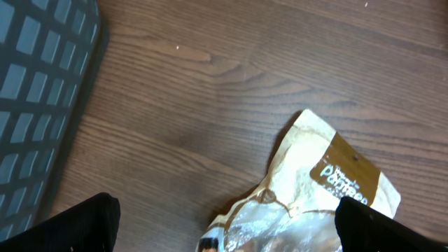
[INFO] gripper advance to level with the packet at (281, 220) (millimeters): 110
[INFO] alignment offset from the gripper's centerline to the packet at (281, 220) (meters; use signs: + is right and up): (0.063, -0.134)
